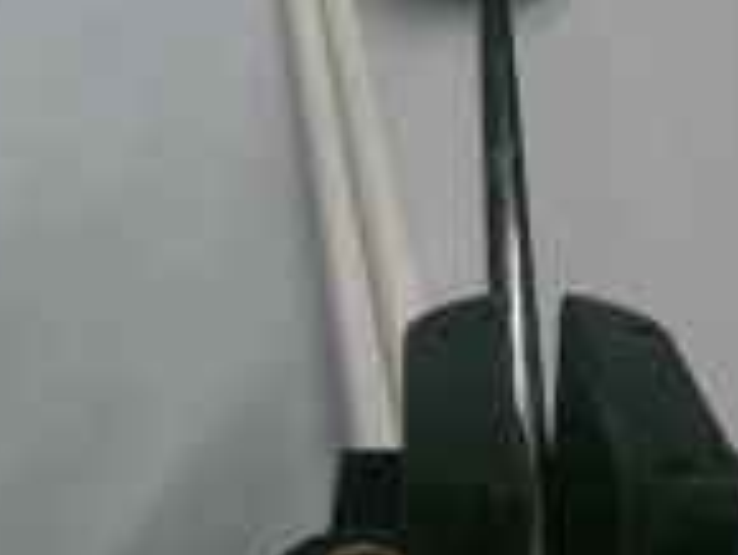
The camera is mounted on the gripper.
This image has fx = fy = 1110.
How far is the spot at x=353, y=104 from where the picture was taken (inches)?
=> 7.8 in
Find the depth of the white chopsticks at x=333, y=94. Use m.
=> 0.198 m
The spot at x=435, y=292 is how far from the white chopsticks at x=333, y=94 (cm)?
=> 4.3 cm
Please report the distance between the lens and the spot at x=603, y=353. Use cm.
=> 9.1 cm
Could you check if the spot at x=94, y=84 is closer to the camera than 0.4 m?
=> yes
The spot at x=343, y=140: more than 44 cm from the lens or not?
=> no
